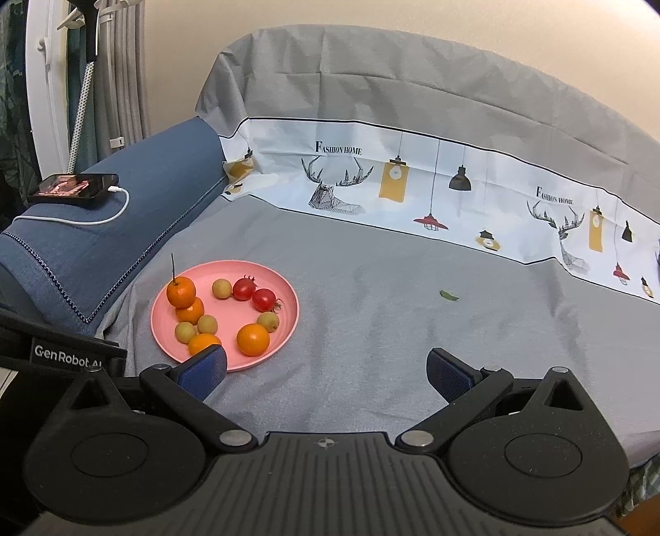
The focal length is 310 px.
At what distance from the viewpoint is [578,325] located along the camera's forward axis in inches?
16.66

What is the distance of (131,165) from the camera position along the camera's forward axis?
438 mm

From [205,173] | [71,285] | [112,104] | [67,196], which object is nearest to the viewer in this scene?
[71,285]

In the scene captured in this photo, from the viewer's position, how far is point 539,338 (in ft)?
1.361

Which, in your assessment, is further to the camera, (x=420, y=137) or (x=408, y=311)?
(x=420, y=137)

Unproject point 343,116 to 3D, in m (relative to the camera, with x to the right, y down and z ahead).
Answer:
(0.041, -0.395, 0.694)

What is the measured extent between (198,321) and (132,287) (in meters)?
0.115

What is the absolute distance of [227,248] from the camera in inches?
20.88

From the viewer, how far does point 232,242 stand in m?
0.543

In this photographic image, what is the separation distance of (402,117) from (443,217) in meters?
0.266

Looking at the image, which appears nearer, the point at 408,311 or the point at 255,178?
the point at 408,311

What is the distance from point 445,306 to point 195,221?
49.6 centimetres

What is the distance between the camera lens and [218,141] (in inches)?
25.83

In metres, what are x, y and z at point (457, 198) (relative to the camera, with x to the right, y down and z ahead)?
(0.324, -0.193, 0.705)

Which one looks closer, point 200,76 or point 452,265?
point 452,265

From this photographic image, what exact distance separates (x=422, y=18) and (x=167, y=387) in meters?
0.989

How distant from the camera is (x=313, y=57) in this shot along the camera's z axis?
63.0cm

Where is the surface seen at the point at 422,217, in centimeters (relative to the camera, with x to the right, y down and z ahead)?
(22.0, -13.7, 68.3)

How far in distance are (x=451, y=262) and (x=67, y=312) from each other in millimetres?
624

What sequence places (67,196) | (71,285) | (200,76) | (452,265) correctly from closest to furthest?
(71,285)
(67,196)
(452,265)
(200,76)

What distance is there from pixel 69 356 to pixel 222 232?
473 millimetres

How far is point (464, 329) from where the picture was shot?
0.427 meters

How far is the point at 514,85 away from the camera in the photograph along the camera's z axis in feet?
1.936
